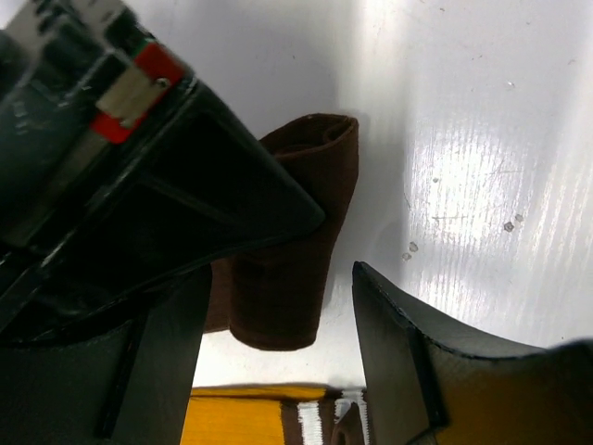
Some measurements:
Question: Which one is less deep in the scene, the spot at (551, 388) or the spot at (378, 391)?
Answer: The spot at (551, 388).

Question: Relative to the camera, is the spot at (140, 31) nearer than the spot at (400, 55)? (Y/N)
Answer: Y.

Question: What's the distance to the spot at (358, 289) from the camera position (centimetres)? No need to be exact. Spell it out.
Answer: Fourteen centimetres.

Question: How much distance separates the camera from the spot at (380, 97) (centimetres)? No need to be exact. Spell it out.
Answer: Fifteen centimetres.

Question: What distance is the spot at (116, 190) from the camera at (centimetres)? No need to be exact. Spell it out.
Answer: Seven centimetres.

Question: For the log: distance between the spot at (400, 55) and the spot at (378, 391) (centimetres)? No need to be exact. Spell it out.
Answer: Twelve centimetres.

